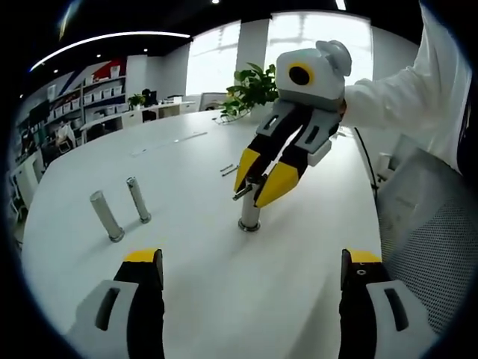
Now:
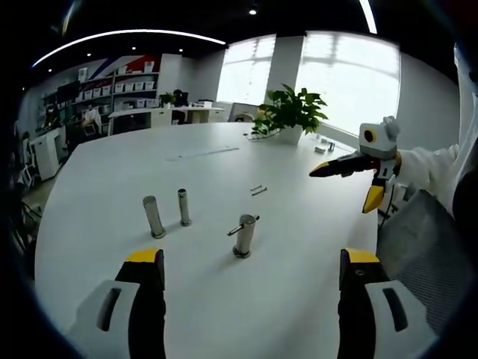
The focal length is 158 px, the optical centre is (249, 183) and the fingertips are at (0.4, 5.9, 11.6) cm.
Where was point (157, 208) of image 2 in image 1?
[107, 205]
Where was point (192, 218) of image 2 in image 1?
[151, 211]
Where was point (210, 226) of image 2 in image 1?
[175, 217]
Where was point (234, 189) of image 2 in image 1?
[202, 173]
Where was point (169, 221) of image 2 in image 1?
[128, 219]
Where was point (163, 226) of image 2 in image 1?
[121, 227]
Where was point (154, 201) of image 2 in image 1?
[102, 198]
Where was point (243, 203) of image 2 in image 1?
[212, 186]
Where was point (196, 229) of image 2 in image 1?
[157, 224]
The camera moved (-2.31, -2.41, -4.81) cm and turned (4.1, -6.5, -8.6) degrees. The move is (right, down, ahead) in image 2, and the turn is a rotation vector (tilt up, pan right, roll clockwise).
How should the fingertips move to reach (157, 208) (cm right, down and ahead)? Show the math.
Match in image 1: (107, 205)
Lens distortion: too large to triangulate
Estimated depth ≈ 19.2 cm
Right of the camera ≈ -12.8 cm
Down from the camera ≈ 3.5 cm
Offset = (right, down, depth) - fingertips = (-12.8, 3.5, 19.2) - (0.4, 5.9, 11.6) = (-13.2, -2.4, 7.6) cm
If I closed now, would that point be between the fingertips? no
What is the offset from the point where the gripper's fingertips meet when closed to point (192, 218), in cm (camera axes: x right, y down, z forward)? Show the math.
Match in image 1: (151, 211)
Lens distortion: too large to triangulate
Estimated depth ≈ 25.8 cm
Right of the camera ≈ -9.9 cm
Down from the camera ≈ 6.1 cm
Offset = (right, down, depth) - fingertips = (-9.9, 6.1, 25.8) - (0.4, 5.9, 11.6) = (-10.3, 0.2, 14.2) cm
If I closed now, would that point be between the fingertips? no
